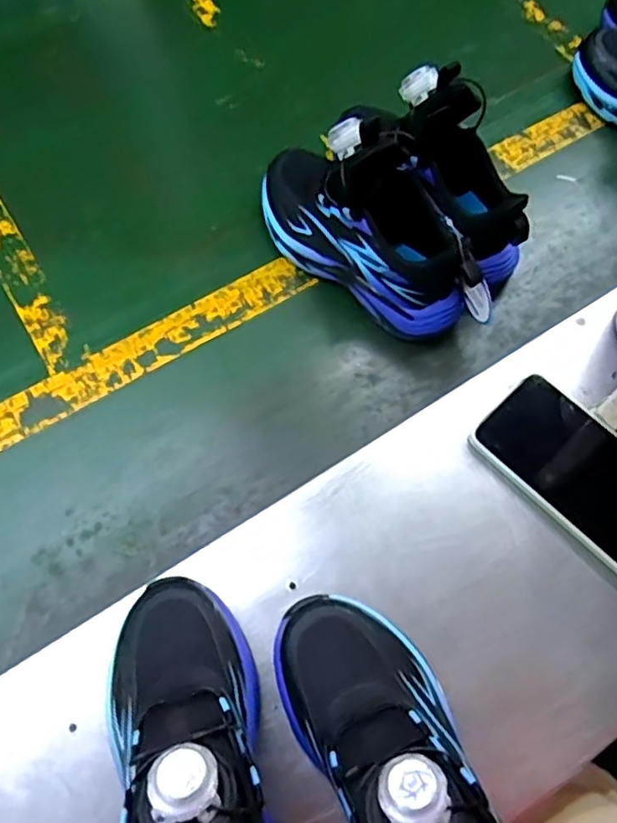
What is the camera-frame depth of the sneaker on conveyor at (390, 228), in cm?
49.1
